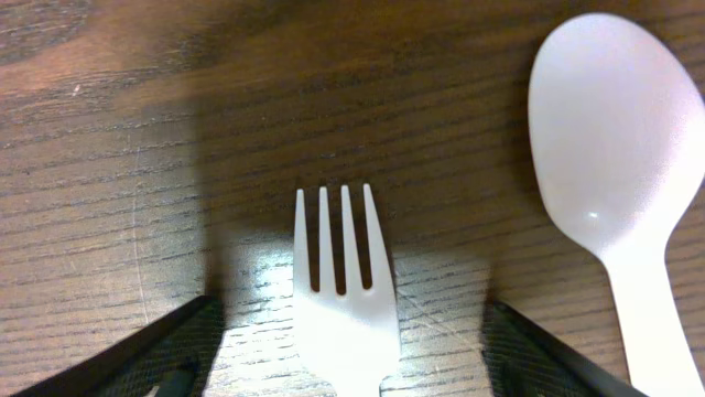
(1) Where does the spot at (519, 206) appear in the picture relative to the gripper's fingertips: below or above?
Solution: above
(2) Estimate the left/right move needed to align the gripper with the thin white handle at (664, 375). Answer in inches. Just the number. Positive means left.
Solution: -3.5
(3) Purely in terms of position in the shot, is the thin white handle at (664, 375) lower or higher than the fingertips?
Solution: lower
